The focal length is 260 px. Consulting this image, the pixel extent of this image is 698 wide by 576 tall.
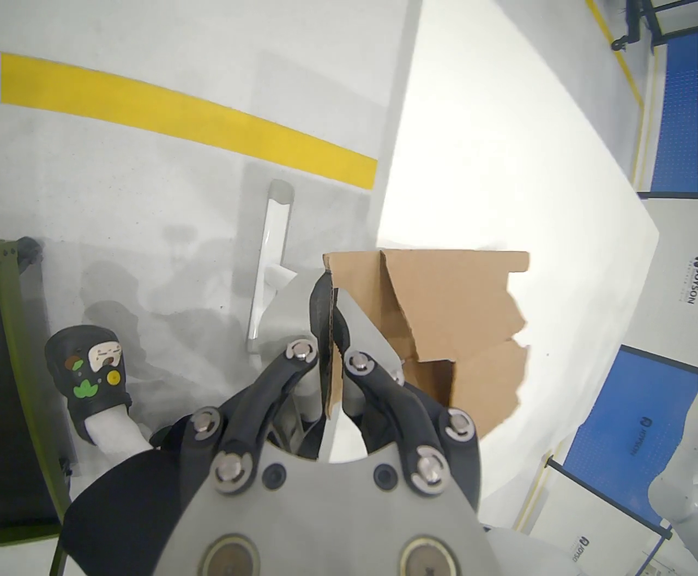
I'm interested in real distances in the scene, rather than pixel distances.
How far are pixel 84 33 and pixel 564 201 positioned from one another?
910 mm

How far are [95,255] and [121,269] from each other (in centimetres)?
6.0

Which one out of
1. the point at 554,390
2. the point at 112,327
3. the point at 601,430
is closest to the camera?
the point at 554,390

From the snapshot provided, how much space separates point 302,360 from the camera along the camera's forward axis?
0.089 m

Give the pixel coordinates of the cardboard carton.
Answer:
[453, 305]

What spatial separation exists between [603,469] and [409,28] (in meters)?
3.954

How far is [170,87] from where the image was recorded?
0.560 metres

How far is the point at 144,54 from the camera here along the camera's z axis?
520 millimetres

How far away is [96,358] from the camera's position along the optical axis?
1.413ft

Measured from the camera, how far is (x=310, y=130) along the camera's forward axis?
73.6 cm

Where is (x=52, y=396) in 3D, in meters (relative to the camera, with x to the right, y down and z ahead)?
(-0.671, 0.249, 0.567)

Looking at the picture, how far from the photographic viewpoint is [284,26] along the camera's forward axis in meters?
0.637

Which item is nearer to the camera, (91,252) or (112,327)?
(91,252)

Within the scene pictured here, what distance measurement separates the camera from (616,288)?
0.521 m

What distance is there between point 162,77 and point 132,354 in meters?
0.663

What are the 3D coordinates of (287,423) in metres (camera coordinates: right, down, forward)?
(-0.015, 0.042, 0.082)

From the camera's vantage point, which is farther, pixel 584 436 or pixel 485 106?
pixel 584 436

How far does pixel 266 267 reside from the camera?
75.8 centimetres
